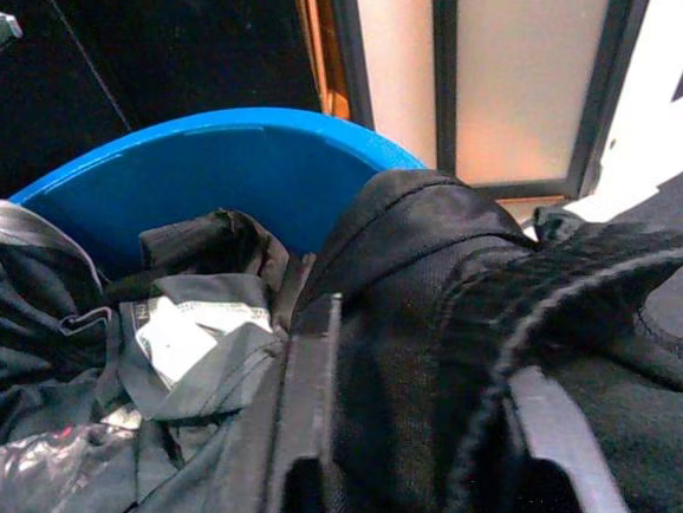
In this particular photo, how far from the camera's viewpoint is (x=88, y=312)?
0.282 meters

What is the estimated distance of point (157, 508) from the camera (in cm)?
19.3

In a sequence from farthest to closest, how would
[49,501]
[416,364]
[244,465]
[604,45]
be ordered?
[604,45] > [49,501] > [416,364] > [244,465]

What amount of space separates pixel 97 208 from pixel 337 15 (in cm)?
52.5

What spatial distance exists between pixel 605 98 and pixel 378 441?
100.4 cm

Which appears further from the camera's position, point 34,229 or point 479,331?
point 34,229

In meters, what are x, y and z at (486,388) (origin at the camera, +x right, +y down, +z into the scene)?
(0.023, 0.021, 0.077)

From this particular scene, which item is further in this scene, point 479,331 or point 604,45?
point 604,45

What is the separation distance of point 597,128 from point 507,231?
0.976 metres

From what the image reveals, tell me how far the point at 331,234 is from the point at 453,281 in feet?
0.195

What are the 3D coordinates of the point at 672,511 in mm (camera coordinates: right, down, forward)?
(52, 40, 75)

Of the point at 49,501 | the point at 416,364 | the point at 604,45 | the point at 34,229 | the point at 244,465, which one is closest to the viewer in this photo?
the point at 244,465

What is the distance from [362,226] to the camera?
14.3cm

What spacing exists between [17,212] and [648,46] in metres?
1.001

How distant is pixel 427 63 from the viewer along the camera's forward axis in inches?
32.87

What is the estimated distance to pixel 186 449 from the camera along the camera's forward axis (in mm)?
220

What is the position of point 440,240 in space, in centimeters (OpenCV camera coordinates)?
(2.5, -0.4, 11.9)

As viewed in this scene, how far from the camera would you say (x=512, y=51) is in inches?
31.58

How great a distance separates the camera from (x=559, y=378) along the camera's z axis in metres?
0.086

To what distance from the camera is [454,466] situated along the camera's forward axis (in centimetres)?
7.7

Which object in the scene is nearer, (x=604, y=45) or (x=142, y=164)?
(x=142, y=164)

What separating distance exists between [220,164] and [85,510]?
7.06 inches

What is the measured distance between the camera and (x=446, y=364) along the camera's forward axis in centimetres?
8.9
